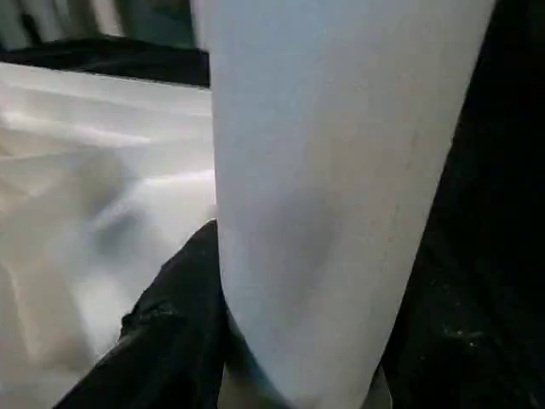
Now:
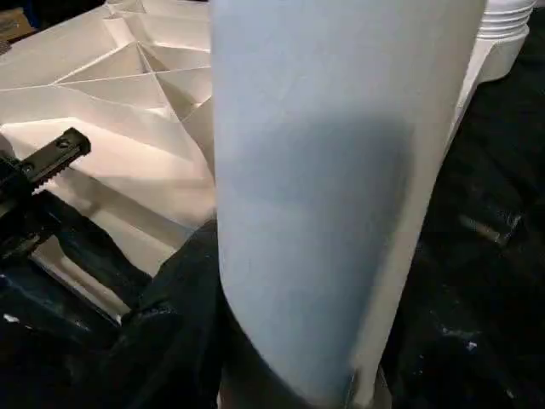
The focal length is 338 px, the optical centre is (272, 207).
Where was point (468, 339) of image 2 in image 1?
on the gripper
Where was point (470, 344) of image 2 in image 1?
on the gripper
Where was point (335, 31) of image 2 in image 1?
out of view
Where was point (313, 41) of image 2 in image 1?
out of view
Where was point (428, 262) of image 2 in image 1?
on the gripper
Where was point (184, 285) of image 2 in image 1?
on the gripper
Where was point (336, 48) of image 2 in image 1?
out of view
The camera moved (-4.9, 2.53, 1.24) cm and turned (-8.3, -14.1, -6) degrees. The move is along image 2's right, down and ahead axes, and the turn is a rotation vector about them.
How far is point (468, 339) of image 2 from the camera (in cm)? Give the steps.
Same point in image 1: it moves with the camera, so can't triangulate
Depth ≈ 5.4 cm
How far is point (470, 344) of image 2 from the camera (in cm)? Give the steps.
Same point in image 1: it moves with the camera, so can't triangulate
Depth ≈ 5.4 cm
